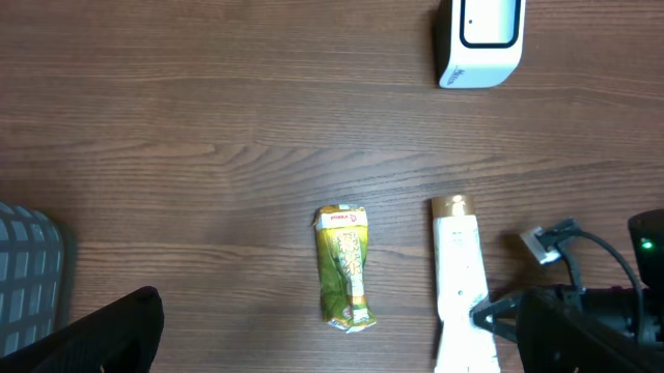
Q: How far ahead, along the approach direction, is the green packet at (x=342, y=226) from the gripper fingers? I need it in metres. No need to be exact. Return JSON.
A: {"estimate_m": 0.24}
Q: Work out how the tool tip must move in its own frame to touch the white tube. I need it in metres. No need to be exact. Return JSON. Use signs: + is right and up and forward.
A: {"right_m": 0.15, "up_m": -0.26, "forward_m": 0.19}
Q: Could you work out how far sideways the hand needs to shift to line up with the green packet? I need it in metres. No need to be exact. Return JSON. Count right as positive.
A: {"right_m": 0.01}
